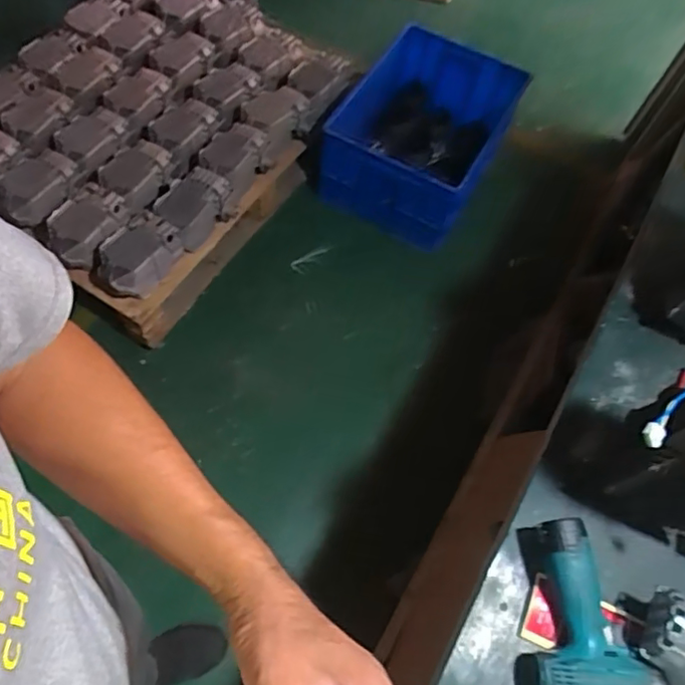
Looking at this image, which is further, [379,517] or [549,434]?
[379,517]

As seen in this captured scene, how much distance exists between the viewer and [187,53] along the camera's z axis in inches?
73.71

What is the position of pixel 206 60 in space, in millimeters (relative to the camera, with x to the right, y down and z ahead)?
(-426, -855, 1861)

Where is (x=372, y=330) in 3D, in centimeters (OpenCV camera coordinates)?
(7.4, -2.6, 166.2)

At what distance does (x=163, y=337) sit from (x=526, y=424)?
94.5cm

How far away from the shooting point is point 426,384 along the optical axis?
158.8 cm

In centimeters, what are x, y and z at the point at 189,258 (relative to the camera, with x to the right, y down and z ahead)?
(-41.3, -21.8, 156.6)

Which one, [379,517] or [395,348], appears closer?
[379,517]

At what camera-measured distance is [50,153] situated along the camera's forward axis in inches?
62.00

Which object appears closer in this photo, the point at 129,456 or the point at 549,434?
the point at 129,456

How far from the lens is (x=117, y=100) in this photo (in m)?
1.70

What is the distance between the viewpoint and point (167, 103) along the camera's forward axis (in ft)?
5.61

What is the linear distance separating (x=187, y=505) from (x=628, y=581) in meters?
0.61

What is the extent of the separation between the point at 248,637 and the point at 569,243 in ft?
5.76

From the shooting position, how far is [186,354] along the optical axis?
155.5 cm

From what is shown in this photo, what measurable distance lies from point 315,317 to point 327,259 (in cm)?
19.7

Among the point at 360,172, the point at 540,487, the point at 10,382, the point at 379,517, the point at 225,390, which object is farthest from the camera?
the point at 360,172

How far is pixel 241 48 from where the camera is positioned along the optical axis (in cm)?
189.9

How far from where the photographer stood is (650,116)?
1951 mm

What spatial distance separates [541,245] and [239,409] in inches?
41.41

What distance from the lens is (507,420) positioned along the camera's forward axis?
4.792 feet

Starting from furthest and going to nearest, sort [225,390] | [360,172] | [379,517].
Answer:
[360,172] > [225,390] > [379,517]

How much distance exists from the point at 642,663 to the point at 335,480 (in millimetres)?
789
